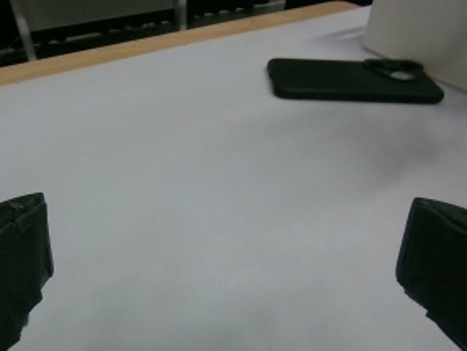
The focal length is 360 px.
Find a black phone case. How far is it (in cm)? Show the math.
Location: (356, 79)
Endpoints: (268, 76), (432, 83)
Size in pixels = sqrt((432 - 268)^2 + (83 - 76)^2) = 164 px
True size ≈ 16.3 cm
Distance = focal length * true size / size in pixels = 360 * 16.3 / 164 = 35.8 cm
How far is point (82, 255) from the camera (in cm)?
20.5
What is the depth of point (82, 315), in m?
0.178
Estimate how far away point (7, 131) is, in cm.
29.6
